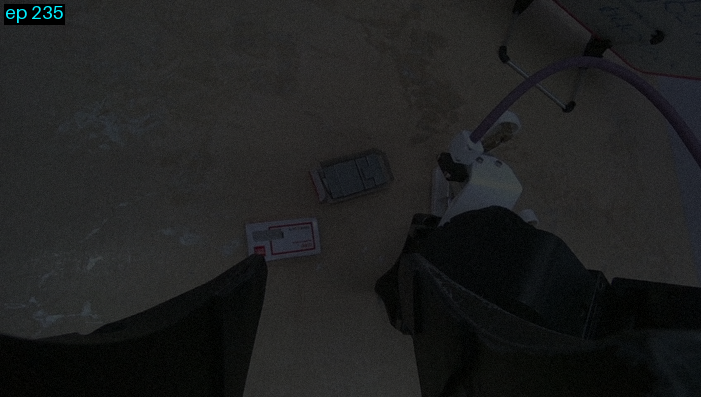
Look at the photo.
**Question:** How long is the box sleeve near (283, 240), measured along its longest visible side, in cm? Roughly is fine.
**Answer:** Roughly 7 cm at its longest.

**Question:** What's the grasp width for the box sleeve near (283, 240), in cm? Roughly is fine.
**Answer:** I'd say 4 cm.

